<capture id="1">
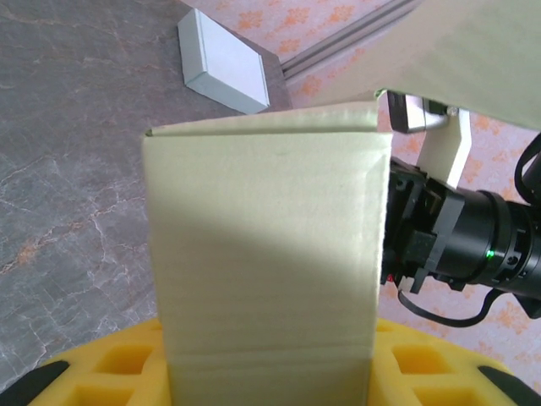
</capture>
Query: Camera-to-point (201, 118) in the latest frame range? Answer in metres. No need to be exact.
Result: 0.48 metres.
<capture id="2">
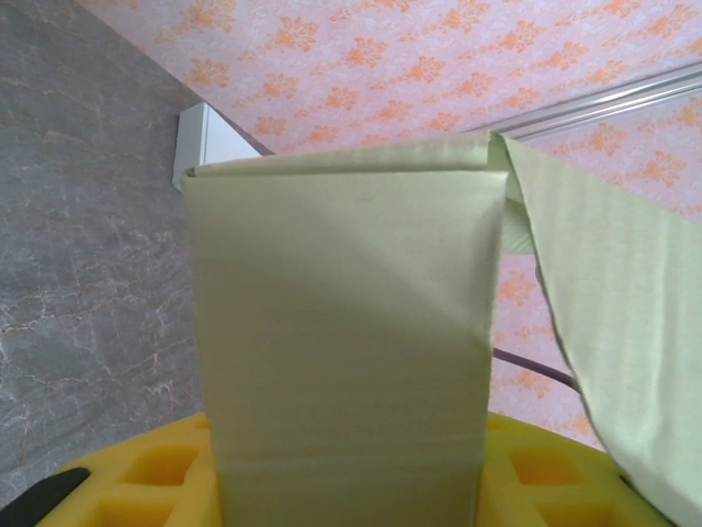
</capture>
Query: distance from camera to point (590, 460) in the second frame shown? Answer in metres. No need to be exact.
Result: 0.07 metres.
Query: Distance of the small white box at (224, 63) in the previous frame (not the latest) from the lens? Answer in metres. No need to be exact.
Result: 0.48 metres.
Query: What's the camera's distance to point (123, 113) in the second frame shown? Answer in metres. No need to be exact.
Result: 0.44 metres.
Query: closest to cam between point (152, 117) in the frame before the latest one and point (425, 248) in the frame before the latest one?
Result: Point (425, 248) in the frame before the latest one.
